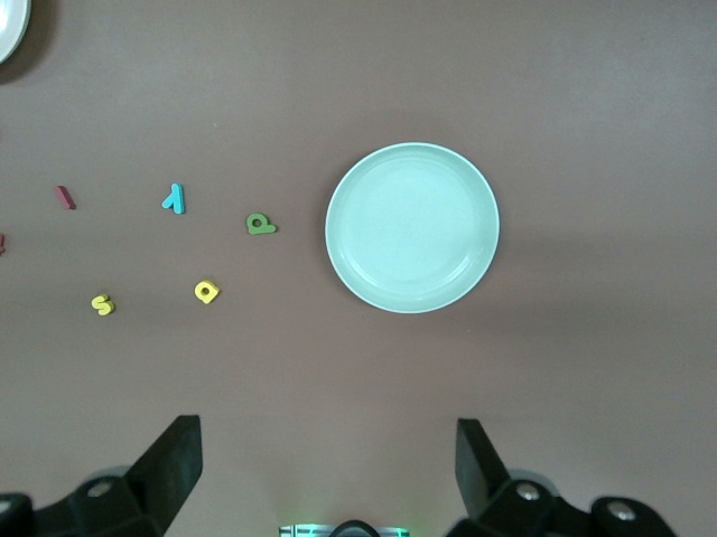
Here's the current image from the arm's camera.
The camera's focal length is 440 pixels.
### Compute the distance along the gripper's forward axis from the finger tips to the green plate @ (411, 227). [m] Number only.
0.361

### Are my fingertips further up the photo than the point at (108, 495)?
yes

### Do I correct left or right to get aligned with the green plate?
right

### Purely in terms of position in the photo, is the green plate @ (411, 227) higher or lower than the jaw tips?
higher

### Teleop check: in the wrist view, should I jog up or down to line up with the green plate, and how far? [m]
up 0.069

